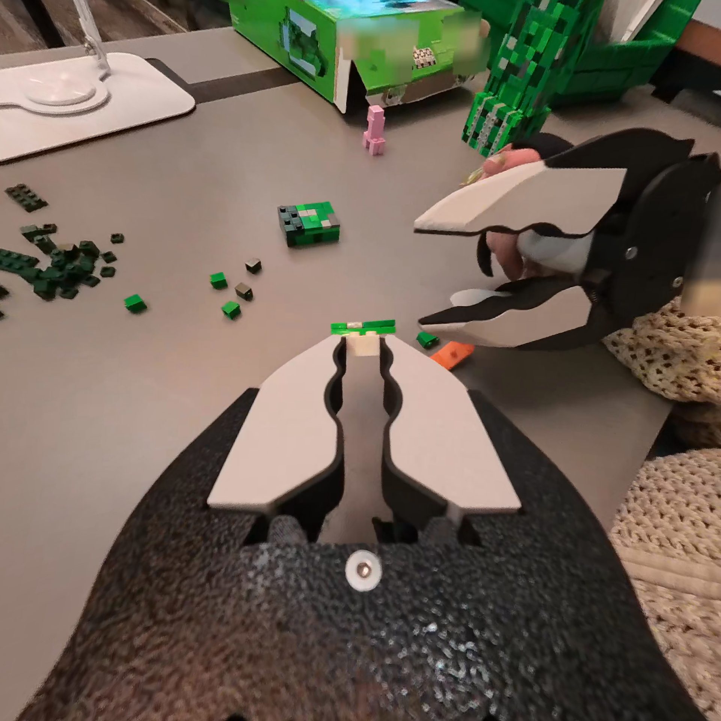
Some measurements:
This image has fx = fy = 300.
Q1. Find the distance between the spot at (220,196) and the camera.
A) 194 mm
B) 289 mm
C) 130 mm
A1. B)

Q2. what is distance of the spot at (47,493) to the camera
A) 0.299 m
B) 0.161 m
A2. B)

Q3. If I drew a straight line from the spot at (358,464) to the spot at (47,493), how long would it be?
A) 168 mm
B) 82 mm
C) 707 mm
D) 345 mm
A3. A)

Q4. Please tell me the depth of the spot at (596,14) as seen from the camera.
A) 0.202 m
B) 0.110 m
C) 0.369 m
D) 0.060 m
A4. C)

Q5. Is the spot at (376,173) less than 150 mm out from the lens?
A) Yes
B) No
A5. B)

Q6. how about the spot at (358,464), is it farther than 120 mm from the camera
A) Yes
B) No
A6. A)

